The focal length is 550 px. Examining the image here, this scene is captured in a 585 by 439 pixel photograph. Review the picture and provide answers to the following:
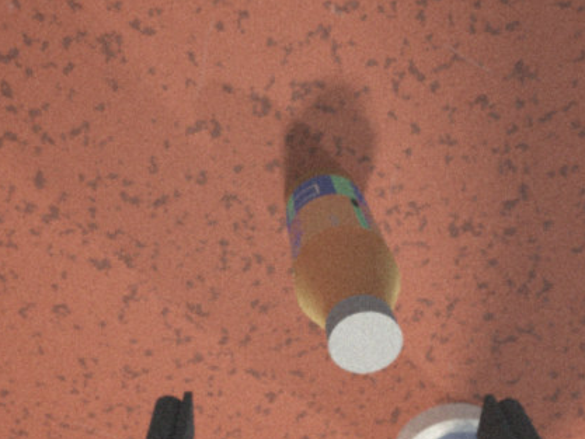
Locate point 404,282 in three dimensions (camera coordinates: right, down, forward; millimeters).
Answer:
(78, 44, 389)

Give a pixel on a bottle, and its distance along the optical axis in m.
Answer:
(344,269), 0.243 m

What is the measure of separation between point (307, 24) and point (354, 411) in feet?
0.952

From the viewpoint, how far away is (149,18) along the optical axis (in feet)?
1.013

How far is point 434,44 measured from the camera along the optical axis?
0.325 m

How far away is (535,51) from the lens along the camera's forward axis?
1.084 feet

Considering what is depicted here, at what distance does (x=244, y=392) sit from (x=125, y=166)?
195 millimetres

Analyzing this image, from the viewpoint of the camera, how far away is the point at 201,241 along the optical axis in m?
0.366

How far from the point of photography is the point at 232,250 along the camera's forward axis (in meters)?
0.370

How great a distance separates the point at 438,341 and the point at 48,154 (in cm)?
29.9

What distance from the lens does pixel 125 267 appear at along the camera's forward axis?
0.370m

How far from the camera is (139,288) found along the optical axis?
1.238ft

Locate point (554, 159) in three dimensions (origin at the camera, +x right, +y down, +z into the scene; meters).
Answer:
(0.168, -0.039, 0.359)

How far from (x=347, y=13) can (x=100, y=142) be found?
0.166 meters

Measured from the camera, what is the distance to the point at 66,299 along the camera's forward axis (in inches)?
14.86
